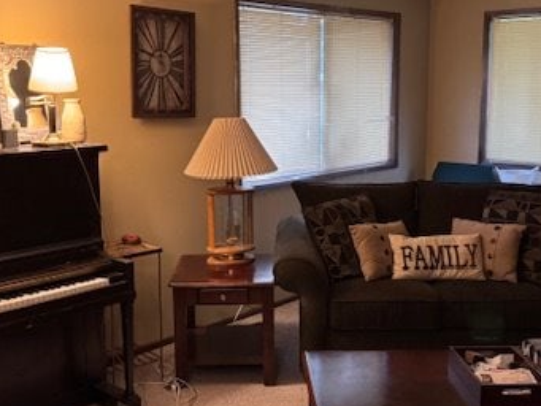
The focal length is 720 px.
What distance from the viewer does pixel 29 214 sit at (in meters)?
3.03

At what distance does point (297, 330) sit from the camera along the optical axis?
4396 mm

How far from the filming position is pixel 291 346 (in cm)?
410

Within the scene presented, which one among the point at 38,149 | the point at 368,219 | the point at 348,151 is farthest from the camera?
the point at 348,151

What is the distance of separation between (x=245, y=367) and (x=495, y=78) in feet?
11.2

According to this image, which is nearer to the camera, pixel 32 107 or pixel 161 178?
pixel 32 107

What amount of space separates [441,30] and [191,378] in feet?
12.5

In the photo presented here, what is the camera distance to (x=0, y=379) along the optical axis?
304 centimetres

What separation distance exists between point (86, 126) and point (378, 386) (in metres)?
2.01

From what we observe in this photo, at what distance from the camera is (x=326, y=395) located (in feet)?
7.97

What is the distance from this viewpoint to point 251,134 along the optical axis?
3.70 m

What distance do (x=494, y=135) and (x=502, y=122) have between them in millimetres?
122

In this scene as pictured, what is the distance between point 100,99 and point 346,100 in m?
2.28

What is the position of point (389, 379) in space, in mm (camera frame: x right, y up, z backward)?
(425, -632, -2577)

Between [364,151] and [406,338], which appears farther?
[364,151]

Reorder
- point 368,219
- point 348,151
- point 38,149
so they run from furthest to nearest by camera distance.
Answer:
point 348,151, point 368,219, point 38,149

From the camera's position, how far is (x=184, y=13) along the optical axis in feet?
13.4

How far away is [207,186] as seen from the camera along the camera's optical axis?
432cm

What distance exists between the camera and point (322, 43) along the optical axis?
5162mm

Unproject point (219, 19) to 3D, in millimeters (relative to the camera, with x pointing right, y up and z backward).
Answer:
(-306, 1102, -4317)

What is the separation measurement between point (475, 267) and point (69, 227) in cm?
199

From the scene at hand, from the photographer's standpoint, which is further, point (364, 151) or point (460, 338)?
point (364, 151)

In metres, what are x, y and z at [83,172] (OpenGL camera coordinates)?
(-0.84, 0.14, -3.21)
